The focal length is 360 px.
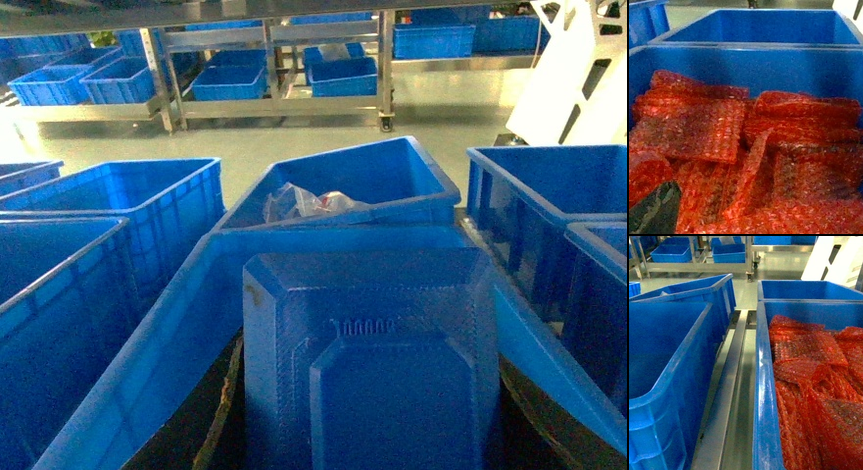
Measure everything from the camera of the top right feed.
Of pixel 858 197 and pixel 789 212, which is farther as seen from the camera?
pixel 858 197

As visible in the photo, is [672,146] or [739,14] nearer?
[672,146]

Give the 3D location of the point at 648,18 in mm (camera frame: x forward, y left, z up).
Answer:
(925, 239, 245)

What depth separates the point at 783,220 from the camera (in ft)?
0.910

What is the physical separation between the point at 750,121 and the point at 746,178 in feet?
0.381

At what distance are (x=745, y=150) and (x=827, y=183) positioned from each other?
0.352 feet

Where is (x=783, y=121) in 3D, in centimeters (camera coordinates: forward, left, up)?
(45.3, -4.7, -0.6)

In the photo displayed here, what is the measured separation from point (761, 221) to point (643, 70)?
0.339 meters

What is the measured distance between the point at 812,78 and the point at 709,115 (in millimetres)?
180

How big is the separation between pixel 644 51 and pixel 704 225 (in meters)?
0.332

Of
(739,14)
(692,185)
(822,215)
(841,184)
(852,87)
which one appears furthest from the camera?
(739,14)

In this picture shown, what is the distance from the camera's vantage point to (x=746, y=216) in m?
0.297

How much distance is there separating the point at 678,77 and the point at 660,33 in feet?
1.589

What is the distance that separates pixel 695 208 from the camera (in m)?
0.333

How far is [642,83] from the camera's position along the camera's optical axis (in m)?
0.535

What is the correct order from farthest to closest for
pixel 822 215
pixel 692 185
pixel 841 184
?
1. pixel 841 184
2. pixel 692 185
3. pixel 822 215

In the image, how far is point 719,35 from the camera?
0.983 m

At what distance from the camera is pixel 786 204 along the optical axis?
0.970 ft

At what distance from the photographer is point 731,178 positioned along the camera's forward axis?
38.4 centimetres

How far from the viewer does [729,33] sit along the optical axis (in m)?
1.016

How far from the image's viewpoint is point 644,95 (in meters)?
0.514

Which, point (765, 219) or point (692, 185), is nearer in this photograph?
point (765, 219)

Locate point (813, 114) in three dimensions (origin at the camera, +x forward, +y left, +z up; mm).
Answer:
(458, -87, 4)
